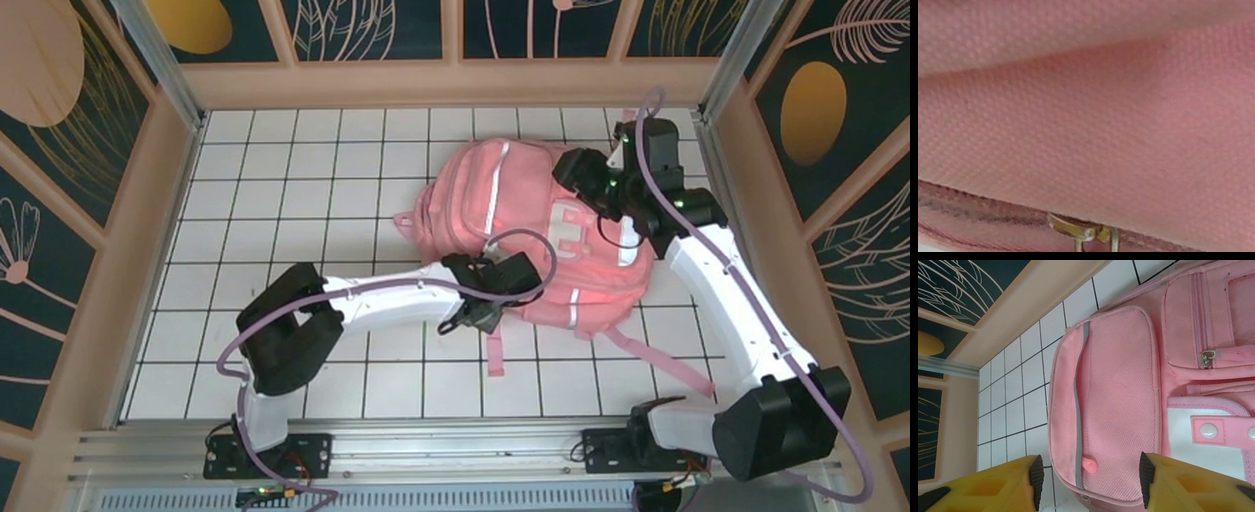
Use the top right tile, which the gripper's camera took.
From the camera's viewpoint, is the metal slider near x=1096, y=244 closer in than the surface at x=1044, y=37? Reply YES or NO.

NO

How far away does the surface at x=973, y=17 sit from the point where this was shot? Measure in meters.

0.051 meters

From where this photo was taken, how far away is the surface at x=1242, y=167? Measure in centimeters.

6.0 centimeters

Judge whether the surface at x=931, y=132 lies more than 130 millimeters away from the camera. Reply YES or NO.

NO

